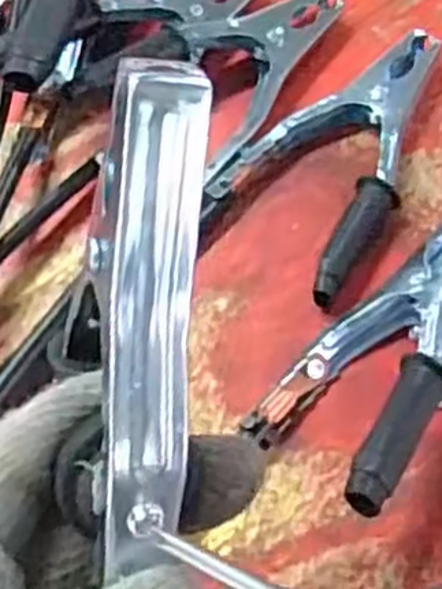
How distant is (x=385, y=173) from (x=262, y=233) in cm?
6.5

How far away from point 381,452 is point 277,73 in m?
0.203

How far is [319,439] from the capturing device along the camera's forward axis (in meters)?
0.397

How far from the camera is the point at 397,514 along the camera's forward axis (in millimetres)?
382

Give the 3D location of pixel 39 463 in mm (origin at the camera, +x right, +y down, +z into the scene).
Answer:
(-42, 38, 222)

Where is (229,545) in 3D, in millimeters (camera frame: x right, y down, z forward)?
(4, 100, 386)

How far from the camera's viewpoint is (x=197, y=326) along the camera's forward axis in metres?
0.419

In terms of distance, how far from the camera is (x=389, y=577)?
0.374m

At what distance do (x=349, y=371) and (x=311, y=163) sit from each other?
0.353 ft

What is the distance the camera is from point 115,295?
20.0cm

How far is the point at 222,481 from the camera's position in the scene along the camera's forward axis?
0.767 ft

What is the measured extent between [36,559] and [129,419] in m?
0.049

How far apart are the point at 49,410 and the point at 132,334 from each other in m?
0.036

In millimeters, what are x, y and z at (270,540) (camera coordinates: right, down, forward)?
(21, 99, 386)

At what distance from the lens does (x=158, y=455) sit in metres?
0.207

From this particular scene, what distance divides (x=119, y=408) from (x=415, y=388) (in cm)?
16.7

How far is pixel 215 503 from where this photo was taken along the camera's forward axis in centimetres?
23.4

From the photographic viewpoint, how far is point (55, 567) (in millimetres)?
230
